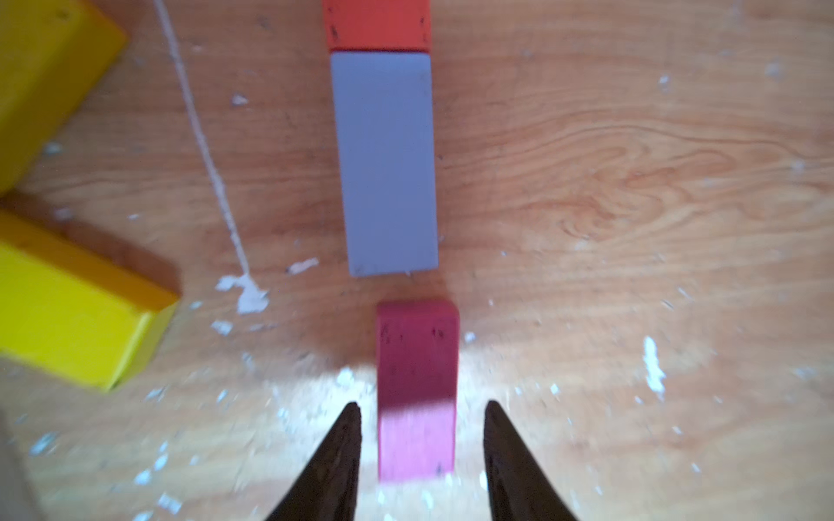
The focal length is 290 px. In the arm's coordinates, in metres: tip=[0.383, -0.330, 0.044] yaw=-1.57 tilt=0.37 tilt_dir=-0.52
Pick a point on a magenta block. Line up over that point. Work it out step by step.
Magenta block: pixel (417, 360)
Going straight down, the gripper lands at: (420, 408)
Offset right in the image ≈ -0.001 m
Offset up in the image ≈ 0.016 m
Image right, in the arm's axes = (cos(yaw), sin(yaw)) = (cos(-1.57), sin(-1.57)) = (0.001, -1.000)
Image up, in the arm's axes = (-sin(yaw), cos(yaw)) = (1.000, 0.001)
Move = offset right · image right + offset up · image up = -0.001 · (0.001, -1.000) + 0.016 · (1.000, 0.001) = (0.016, 0.001) m
Target = tip + move = (0.383, -0.330) + (0.016, 0.001) = (0.399, -0.329) m
Distance to move = √(0.016² + 0.001²) = 0.016 m
Lined up before the move (within 0.02 m)? 0.016 < 0.02, so yes
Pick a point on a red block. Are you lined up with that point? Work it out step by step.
Red block: pixel (376, 22)
Going straight down, the gripper lands at: (420, 408)
Offset right in the image ≈ -0.011 m
Offset up in the image ≈ 0.111 m
Image right, in the arm's axes = (cos(yaw), sin(yaw)) = (cos(-1.57), sin(-1.57)) = (0.001, -1.000)
Image up, in the arm's axes = (-sin(yaw), cos(yaw)) = (1.000, 0.001)
Move = offset right · image right + offset up · image up = -0.011 · (0.001, -1.000) + 0.111 · (1.000, 0.001) = (0.111, 0.011) m
Target = tip + move = (0.383, -0.330) + (0.111, 0.011) = (0.494, -0.319) m
Distance to move = √(0.111² + 0.011²) = 0.112 m
Lined up (within 0.02 m)? 0.112 ≥ 0.02, so no
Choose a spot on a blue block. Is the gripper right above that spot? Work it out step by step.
Blue block: pixel (385, 162)
Going straight down, the gripper lands at: (420, 408)
Offset right in the image ≈ -0.010 m
Offset up in the image ≈ 0.076 m
Image right, in the arm's axes = (cos(yaw), sin(yaw)) = (cos(-1.57), sin(-1.57)) = (0.001, -1.000)
Image up, in the arm's axes = (-sin(yaw), cos(yaw)) = (1.000, 0.001)
Move = offset right · image right + offset up · image up = -0.010 · (0.001, -1.000) + 0.076 · (1.000, 0.001) = (0.076, 0.010) m
Target = tip + move = (0.383, -0.330) + (0.076, 0.010) = (0.459, -0.320) m
Distance to move = √(0.076² + 0.010²) = 0.077 m
Lined up (within 0.02 m)? 0.077 ≥ 0.02, so no
